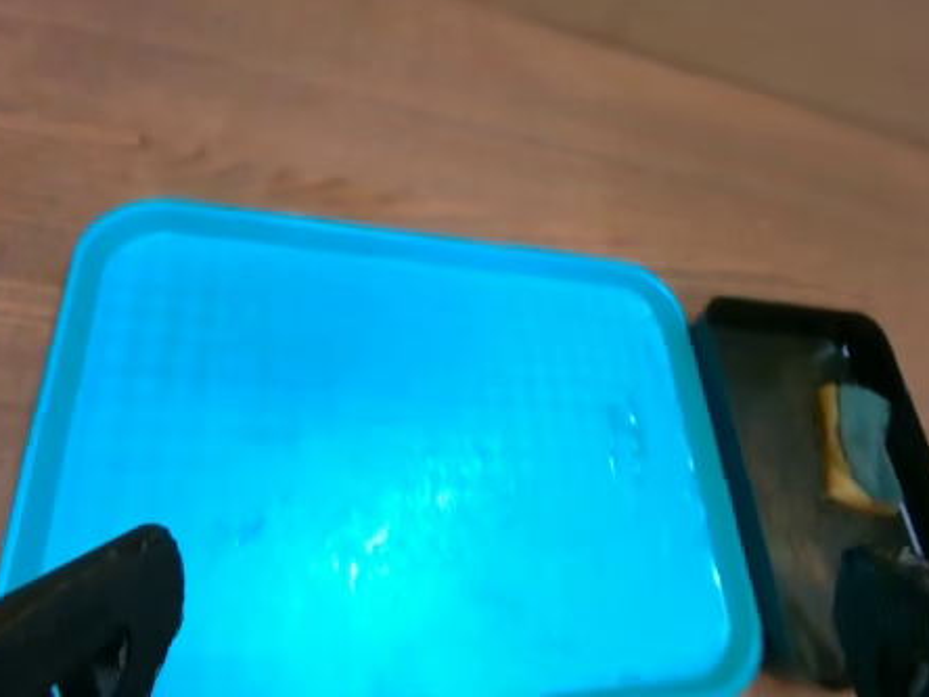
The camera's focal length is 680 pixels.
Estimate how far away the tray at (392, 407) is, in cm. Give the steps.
Physical size ≈ 41.2 cm
Edge pixels: (32, 430), (735, 524)
Apparent size = sqrt((735 - 32)^2 + (524 - 430)^2) = 709 px
Depth = focal length * physical size / apparent size = 680 * 41.2 / 709 = 39.5 cm
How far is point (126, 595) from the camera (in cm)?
8.2
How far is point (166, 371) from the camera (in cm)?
37.4
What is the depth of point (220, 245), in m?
0.423
